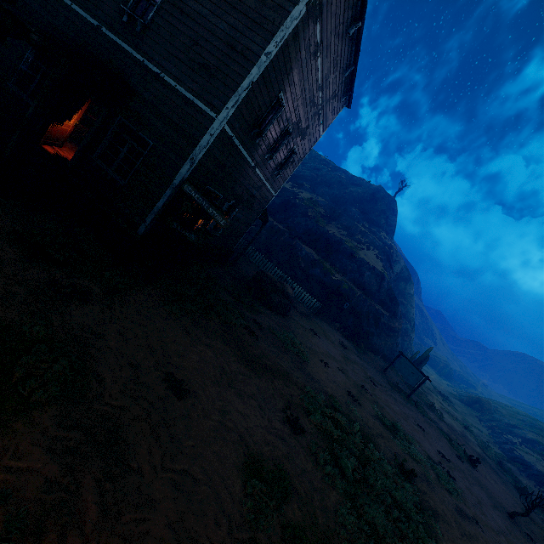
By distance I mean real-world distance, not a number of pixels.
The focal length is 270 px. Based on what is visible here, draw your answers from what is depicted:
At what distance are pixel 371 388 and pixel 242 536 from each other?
1316 centimetres

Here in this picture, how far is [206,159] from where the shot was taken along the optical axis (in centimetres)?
803

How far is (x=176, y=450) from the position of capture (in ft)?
14.6

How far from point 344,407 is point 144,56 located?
44.3 ft

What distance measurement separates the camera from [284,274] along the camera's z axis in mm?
23828

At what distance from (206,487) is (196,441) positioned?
2.48 ft

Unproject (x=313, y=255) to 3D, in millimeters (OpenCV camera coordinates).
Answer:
(3931, -1581, 25938)

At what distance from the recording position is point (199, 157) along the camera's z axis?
770cm

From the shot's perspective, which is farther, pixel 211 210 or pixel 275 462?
pixel 211 210

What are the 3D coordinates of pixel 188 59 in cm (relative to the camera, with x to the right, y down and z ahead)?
(-234, -596, 761)

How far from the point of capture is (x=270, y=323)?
12.8 m

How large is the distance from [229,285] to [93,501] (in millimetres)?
10065

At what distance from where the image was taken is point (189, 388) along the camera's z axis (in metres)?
5.83

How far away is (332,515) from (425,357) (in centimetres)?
2734

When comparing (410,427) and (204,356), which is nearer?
(204,356)

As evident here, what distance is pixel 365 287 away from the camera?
2809 cm

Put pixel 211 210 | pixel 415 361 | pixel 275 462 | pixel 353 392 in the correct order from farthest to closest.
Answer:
pixel 415 361, pixel 353 392, pixel 211 210, pixel 275 462

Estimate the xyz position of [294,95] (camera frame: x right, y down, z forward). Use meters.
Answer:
(0.80, -6.25, 9.63)

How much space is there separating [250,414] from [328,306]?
1792 cm

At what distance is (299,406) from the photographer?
8281 mm

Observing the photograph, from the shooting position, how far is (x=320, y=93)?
436 inches

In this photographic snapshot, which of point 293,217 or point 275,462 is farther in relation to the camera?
point 293,217

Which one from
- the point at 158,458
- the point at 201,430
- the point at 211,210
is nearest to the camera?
the point at 158,458
